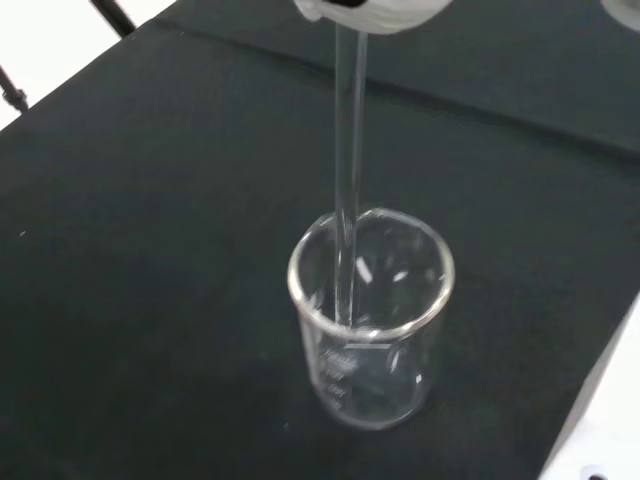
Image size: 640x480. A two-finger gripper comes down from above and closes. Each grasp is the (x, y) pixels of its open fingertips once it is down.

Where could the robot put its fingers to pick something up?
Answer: [[272, 303], [470, 305]]

